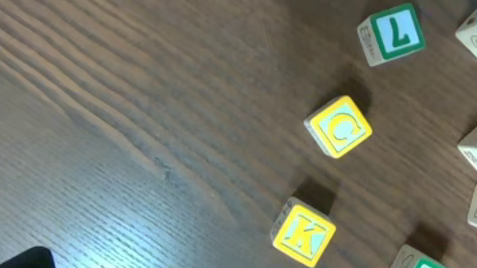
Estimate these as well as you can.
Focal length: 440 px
### If I'm looking through this camera, how far away is the yellow-faced cube at column 336, row 124?
Around 27.0cm.

### Tell me if the yellow-faced cube at column 336, row 124 would slide into a 2cm opening without touching the sides.
No.

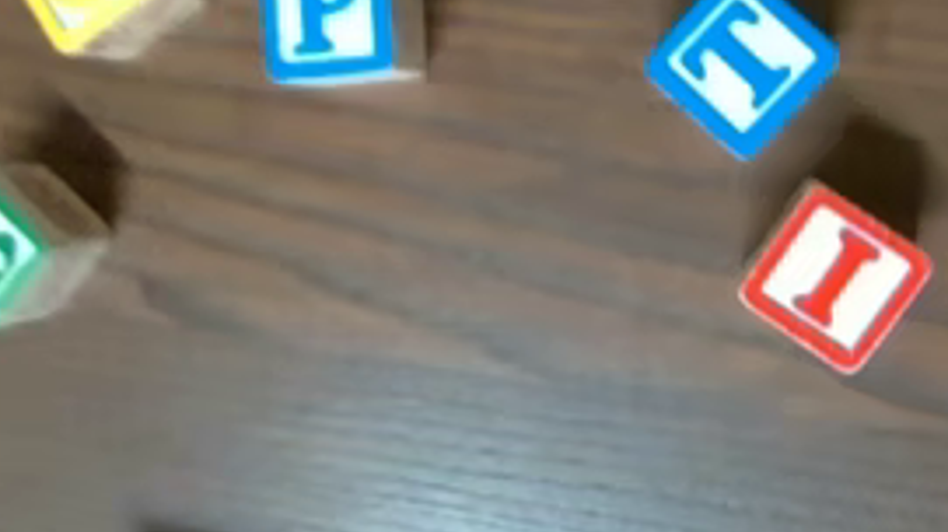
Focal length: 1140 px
### If I'm looking through this camera, how far away is the red-lettered cube at column 841, row 274?
Around 23.5cm.

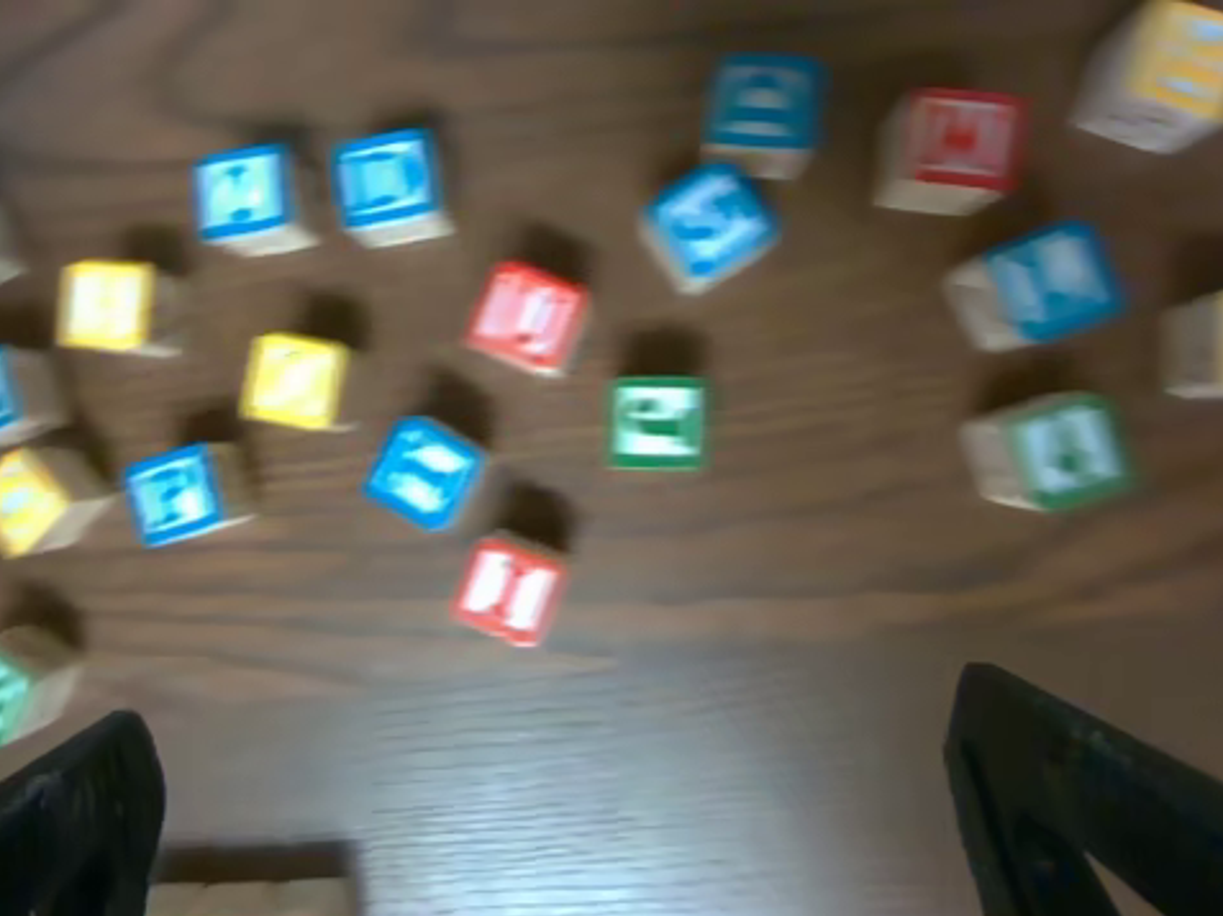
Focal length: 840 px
### If I'm looking through this camera, how far away is the yellow-faced cube at column 298, row 363?
Around 29.0cm.

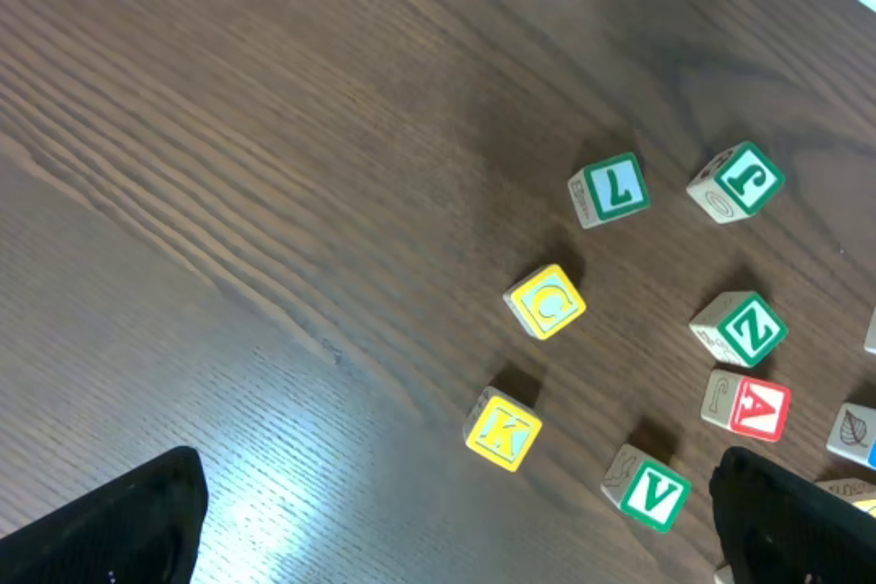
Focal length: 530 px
### If I'm looking through this camera, how far away is the yellow-faced cube at column 542, row 299?
Around 27.3cm.

